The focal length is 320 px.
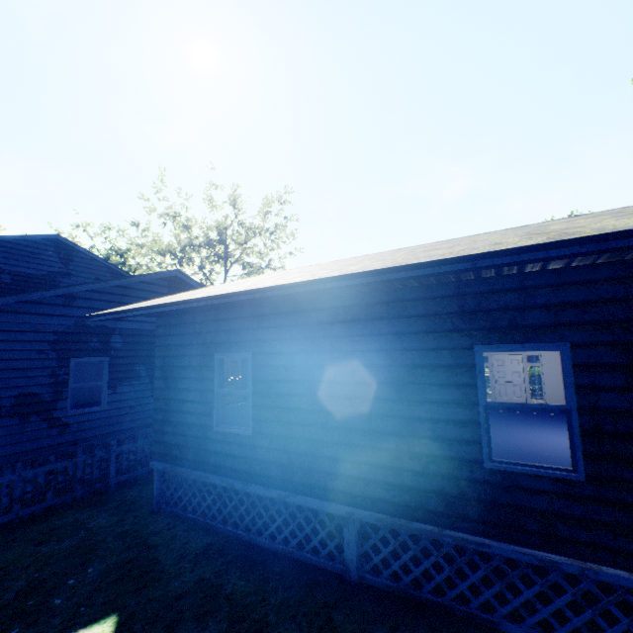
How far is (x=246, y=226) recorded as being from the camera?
35750 mm

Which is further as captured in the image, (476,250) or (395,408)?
(395,408)

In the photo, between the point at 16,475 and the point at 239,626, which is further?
the point at 16,475

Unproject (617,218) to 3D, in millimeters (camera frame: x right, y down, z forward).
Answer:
(4111, -1343, 4320)

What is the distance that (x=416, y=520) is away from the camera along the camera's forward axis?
4520mm

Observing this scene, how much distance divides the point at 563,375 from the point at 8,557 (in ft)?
31.2

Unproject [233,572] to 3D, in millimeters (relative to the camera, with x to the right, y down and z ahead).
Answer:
(-1352, 4184, 5180)

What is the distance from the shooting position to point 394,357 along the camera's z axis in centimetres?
488

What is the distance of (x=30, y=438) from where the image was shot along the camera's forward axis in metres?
8.18

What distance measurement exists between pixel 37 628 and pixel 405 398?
5839 millimetres

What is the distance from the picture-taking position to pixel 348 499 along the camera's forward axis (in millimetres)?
5051

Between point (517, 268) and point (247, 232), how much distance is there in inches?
1335

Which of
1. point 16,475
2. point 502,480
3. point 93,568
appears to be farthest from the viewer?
point 16,475

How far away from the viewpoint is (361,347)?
5.16 meters

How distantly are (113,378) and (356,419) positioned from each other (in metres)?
8.65

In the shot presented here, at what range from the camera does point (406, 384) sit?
15.6ft

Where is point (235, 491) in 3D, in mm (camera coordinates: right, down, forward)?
(-2105, 4559, 8266)

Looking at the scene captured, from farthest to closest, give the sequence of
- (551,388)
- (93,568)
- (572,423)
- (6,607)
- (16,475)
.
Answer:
(551,388)
(16,475)
(93,568)
(6,607)
(572,423)

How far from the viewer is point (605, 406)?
362 centimetres

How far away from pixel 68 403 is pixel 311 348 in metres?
7.89

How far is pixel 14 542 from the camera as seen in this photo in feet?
20.3

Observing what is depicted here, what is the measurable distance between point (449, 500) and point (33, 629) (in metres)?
5.80
